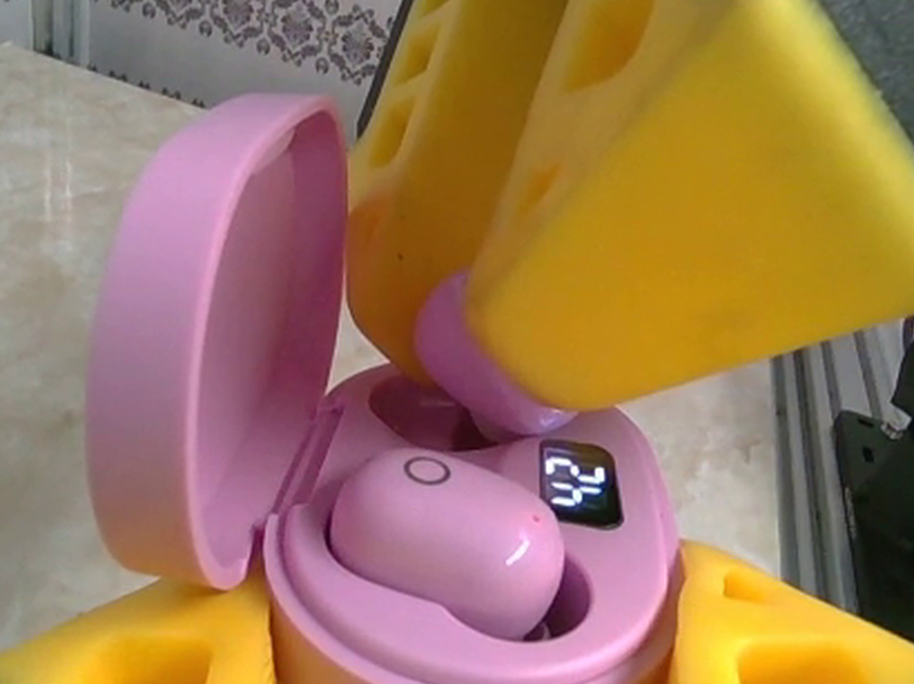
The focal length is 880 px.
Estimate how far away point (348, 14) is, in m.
0.78
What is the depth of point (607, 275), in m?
0.07
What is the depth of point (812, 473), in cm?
53.1
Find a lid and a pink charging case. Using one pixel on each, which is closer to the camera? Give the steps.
Lid: at (174, 451), depth ≈ 6.6 cm
Pink charging case: at (224, 451), depth ≈ 8.8 cm
Comparison: 6.6 < 8.8
Closer to the camera: lid
